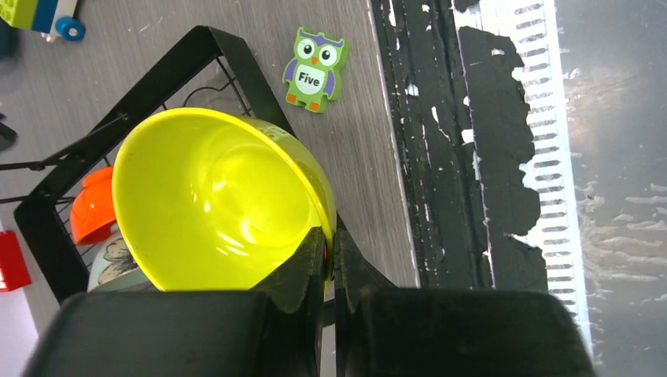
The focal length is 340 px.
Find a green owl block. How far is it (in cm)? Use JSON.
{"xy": [311, 75], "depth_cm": 31.3}
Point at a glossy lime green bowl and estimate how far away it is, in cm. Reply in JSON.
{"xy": [223, 195], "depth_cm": 19.6}
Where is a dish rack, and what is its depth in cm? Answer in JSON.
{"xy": [211, 54], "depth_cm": 33.9}
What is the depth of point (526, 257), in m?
0.291
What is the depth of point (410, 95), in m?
0.303
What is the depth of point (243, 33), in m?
0.351
